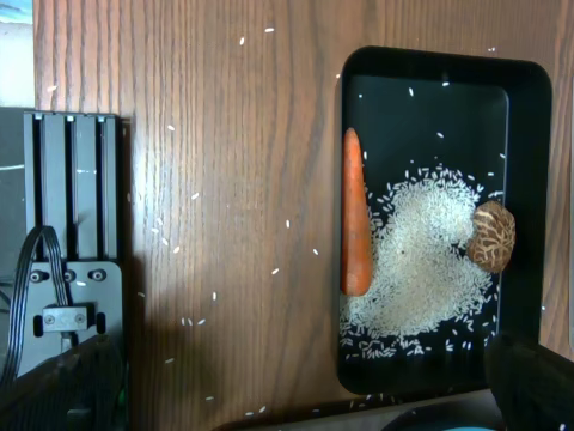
Prompt: What three-part shift, in the hand's frame, reaches the black tray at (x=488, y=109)? Measure in meters.
Response: Right: 0.168 m; up: 0.005 m; forward: 0.290 m.

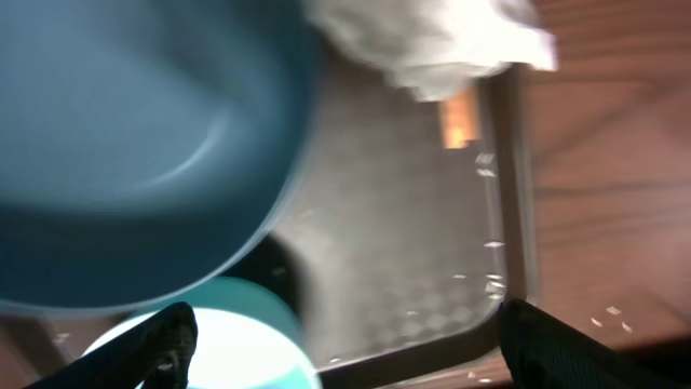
Prompt: What three-part shift, in the hand's frame, reaches the white tissue? Measure in meters.
Response: Right: 0.039 m; up: 0.065 m; forward: 0.092 m.

